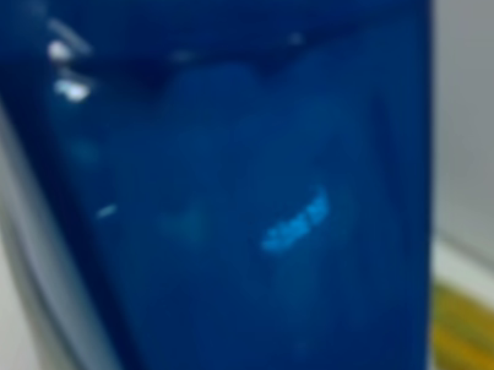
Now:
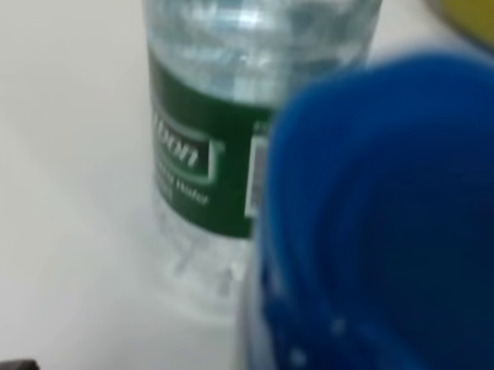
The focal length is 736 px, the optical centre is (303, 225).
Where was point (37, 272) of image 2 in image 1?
out of view
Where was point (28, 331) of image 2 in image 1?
out of view
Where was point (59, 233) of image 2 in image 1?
out of view
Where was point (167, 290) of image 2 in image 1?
out of view
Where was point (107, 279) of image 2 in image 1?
out of view
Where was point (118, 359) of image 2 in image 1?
out of view
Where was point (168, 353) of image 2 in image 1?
out of view
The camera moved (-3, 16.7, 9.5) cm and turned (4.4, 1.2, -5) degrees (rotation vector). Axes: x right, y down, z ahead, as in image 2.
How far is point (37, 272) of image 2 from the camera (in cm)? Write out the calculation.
Same point in image 1: out of view, so can't triangulate
Estimated depth ≈ 22.7 cm
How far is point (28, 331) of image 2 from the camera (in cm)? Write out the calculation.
Same point in image 1: out of view, so can't triangulate
Estimated depth ≈ 21.5 cm
